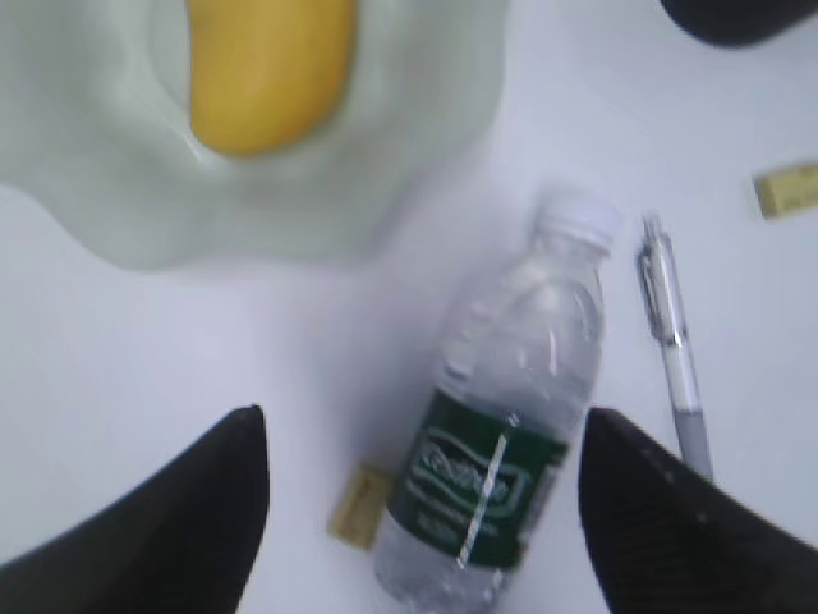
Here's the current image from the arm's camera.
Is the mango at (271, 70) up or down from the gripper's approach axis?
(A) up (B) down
(A) up
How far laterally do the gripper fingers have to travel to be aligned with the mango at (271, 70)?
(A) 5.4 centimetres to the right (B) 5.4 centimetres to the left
(B) 5.4 centimetres to the left
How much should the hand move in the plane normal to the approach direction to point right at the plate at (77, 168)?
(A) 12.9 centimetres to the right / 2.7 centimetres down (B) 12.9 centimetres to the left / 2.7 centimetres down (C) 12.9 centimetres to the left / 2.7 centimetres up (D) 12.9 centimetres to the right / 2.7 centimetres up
(C) 12.9 centimetres to the left / 2.7 centimetres up
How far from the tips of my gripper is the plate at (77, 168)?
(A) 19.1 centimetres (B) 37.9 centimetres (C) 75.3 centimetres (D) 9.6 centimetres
(A) 19.1 centimetres
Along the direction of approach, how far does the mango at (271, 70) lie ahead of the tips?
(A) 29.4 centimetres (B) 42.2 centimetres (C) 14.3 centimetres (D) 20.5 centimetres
(C) 14.3 centimetres
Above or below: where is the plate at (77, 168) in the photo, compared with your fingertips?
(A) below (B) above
(B) above
